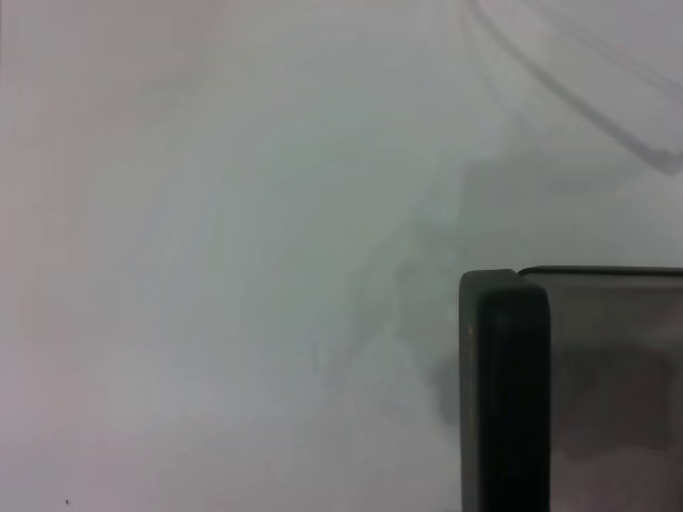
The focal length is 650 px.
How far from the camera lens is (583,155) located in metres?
0.247

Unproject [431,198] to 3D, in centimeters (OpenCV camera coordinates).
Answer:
(4.1, -2.5, 27.1)

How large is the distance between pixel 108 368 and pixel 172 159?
0.382 ft

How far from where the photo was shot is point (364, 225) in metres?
0.284

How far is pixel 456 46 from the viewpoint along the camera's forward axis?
0.262m

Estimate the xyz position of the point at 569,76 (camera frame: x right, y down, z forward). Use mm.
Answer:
(88, -69, 246)

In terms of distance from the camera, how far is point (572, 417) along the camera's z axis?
0.254 m

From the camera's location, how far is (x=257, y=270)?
307mm

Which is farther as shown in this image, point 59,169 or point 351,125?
point 59,169

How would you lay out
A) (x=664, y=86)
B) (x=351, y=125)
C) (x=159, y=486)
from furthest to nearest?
(x=159, y=486), (x=351, y=125), (x=664, y=86)

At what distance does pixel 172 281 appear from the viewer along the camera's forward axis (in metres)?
0.327

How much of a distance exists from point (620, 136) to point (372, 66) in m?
0.103

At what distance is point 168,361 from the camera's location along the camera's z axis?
33.1 cm

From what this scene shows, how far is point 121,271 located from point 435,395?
0.175 meters

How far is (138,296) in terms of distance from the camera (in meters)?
0.336

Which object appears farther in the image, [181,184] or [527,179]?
[181,184]

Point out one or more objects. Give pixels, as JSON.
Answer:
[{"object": "black glasses case", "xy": [512, 394]}]

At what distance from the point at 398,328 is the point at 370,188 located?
0.062 metres
